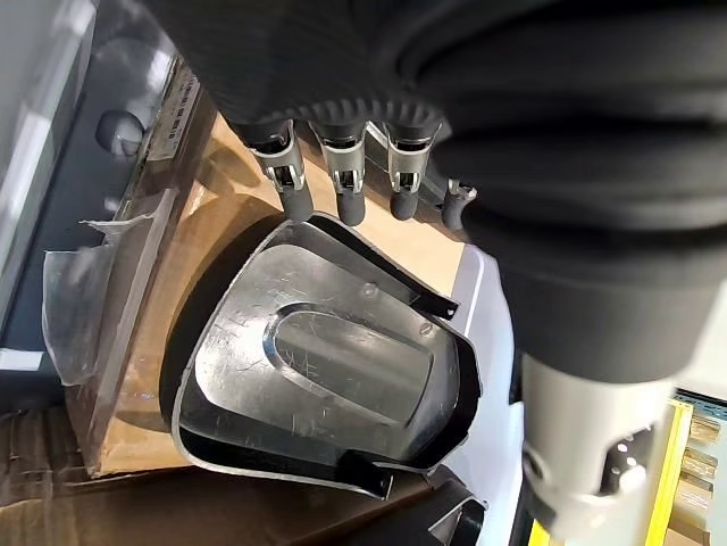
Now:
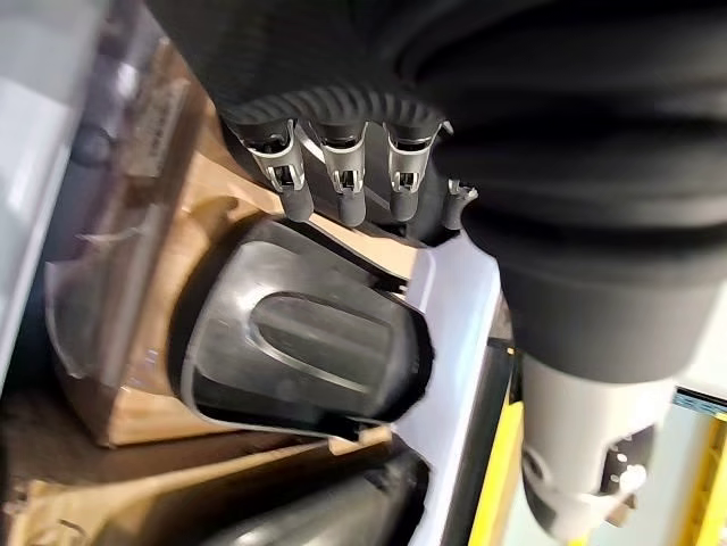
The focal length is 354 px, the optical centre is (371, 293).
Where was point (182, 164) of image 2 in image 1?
[200, 142]
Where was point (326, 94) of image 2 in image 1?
on the gripper
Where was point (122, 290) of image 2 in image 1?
[127, 287]
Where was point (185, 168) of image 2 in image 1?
[203, 146]
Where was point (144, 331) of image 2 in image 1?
[146, 336]
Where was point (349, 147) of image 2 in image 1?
on the gripper
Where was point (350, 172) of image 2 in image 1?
on the gripper
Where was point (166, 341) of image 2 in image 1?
[169, 349]
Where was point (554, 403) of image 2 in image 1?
on the gripper
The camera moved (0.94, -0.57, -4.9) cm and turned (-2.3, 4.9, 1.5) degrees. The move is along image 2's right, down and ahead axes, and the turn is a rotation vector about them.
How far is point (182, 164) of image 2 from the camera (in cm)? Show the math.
In image 1: (200, 142)
Lens distortion: small
Without the rotation = (200, 142) rotated by (2.3, -4.9, -1.5) degrees = (153, 122)
Disparity in y = 122 - 164 = -42 px
Pixels from centre = 122 - 293 = -171 px
Depth = (focal length · move down - pixels from centre · move ahead) / disparity = (354 · (-0.57) - (-171) · (-4.9)) / (-42) = (-201.78 - 837.9) / (-42) = -1039.68 / (-42) = 24.8 cm
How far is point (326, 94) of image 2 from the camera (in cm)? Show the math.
In image 1: it moves with the camera, so can't triangulate
Depth by eye ≈ 7.8 cm
